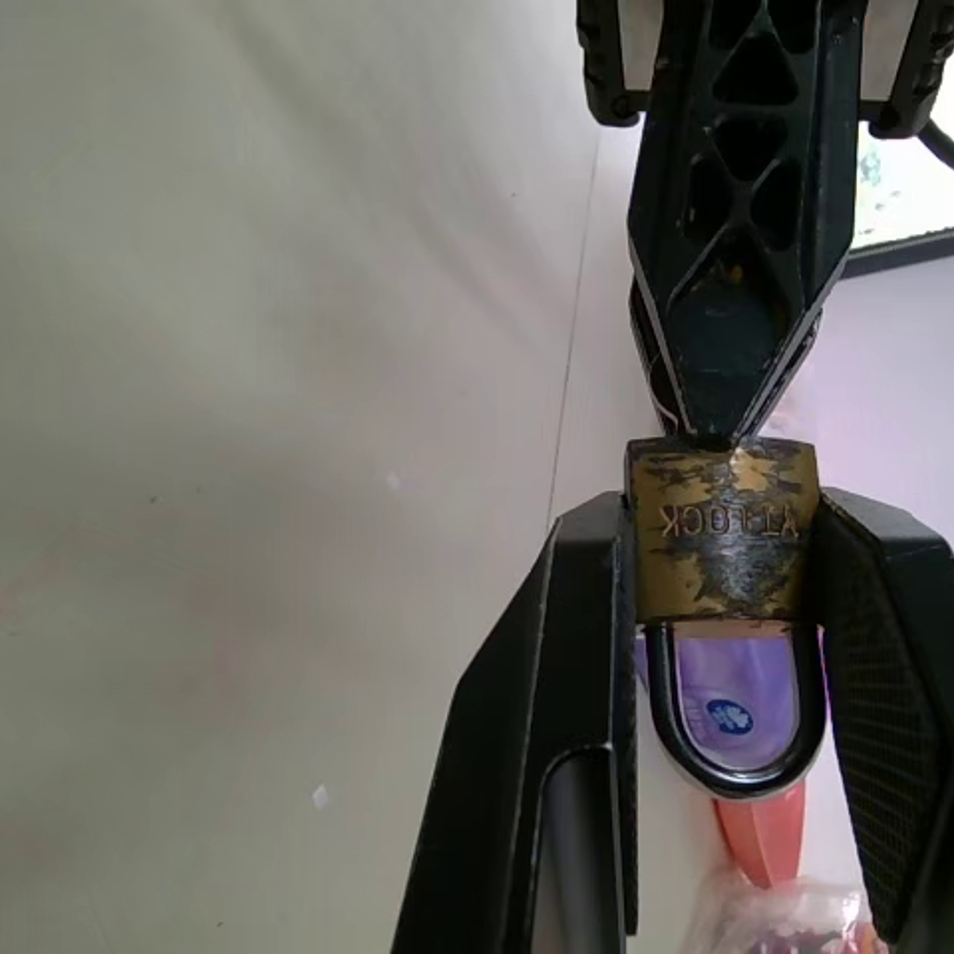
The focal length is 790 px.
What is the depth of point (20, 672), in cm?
14.3
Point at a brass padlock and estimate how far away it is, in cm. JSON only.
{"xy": [726, 551], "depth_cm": 9.5}
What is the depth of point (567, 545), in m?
0.08
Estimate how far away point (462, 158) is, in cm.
35.0
